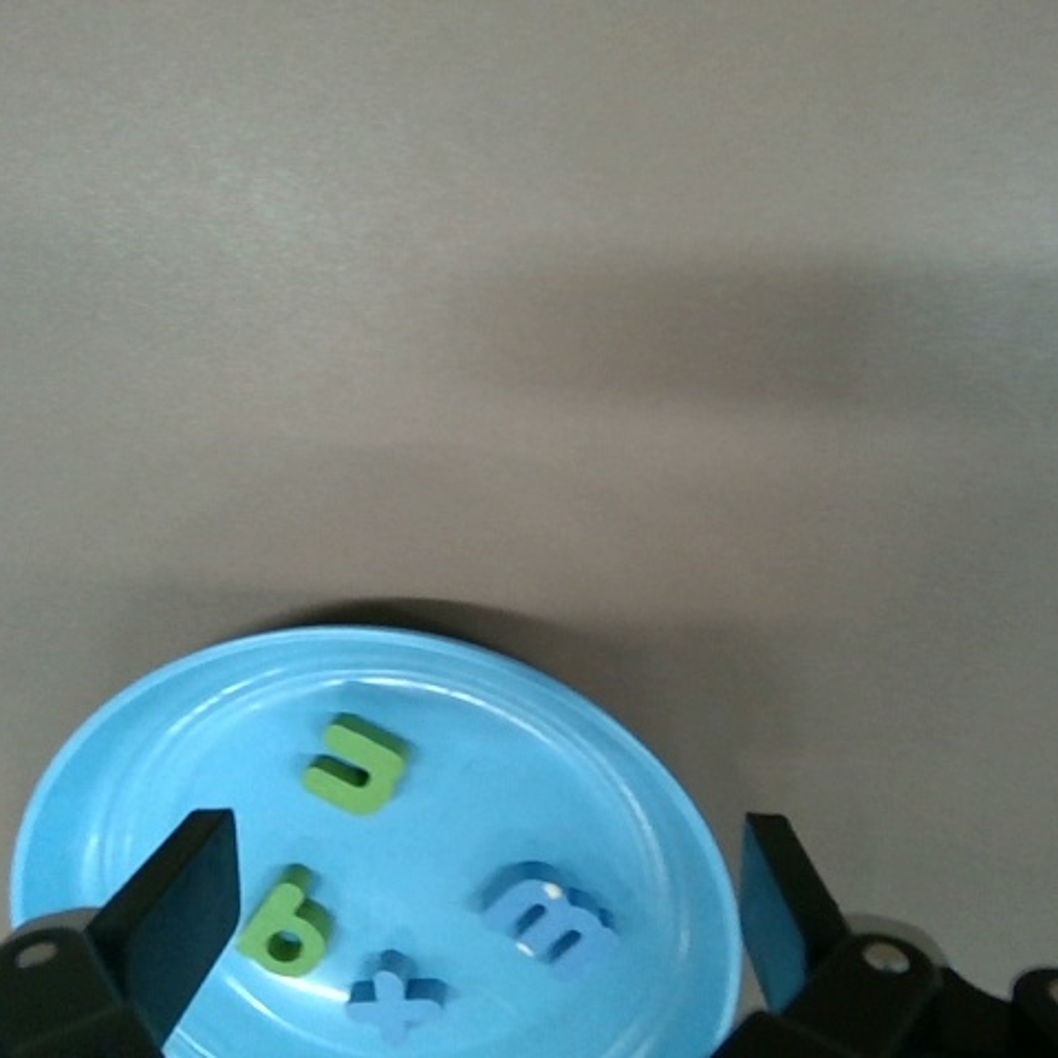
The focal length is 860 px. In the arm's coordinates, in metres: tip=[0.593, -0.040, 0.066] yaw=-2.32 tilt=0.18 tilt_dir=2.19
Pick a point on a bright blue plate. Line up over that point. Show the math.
Bright blue plate: pixel (492, 717)
Going straight down, the gripper lands at: (512, 708)
Offset right in the image ≈ -0.006 m
Offset up in the image ≈ -0.004 m
Image right, in the arm's axes = (cos(yaw), sin(yaw)) = (cos(-2.32), sin(-2.32)) = (-0.681, -0.732)
Image up, in the arm's axes = (-sin(yaw), cos(yaw)) = (0.732, -0.681)
Move = offset right × image right + offset up × image up = -0.006 × (-0.681, -0.732) + (-0.004) × (0.732, -0.681) = (0.001, 0.007) m
Target = tip + move = (0.593, -0.040) + (0.001, 0.007) = (0.594, -0.033) m
Distance to move = √(0.001² + 0.007²) = 0.007 m
Lined up to begin with (within 0.02 m)? 0.007 < 0.02, so yes
